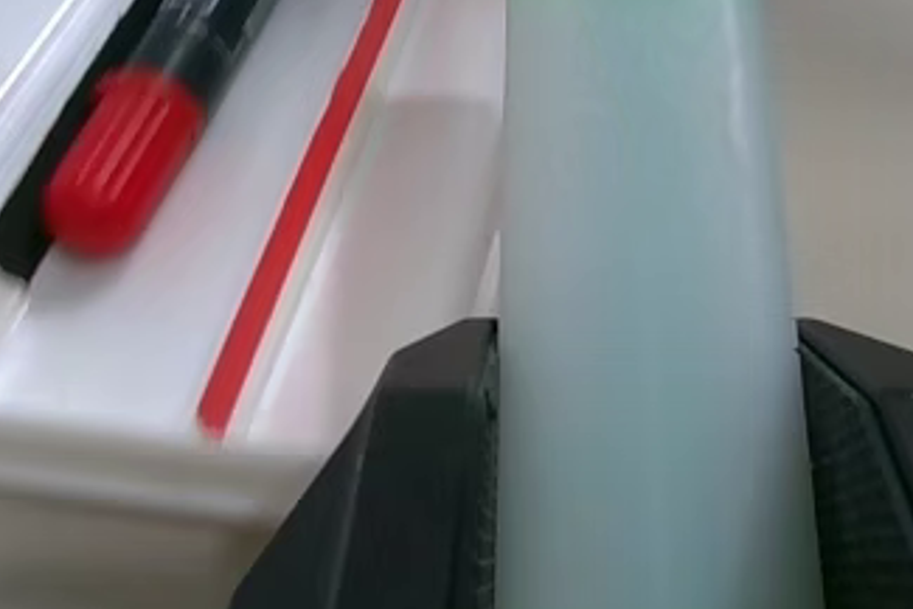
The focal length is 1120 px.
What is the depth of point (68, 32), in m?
0.208
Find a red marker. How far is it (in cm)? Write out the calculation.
Pixel: (158, 99)
Opposite edges: (159, 15), (240, 60)
Size in the image = √((240 − 159)² + (60 − 15)²) = 93 px
Real size ≈ 1.6 cm
Distance from the camera = focal length × real size ÷ size in the image = 1120 × 1.6 ÷ 93 = 19.3 cm
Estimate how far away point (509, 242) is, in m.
0.096
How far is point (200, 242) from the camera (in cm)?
18.8
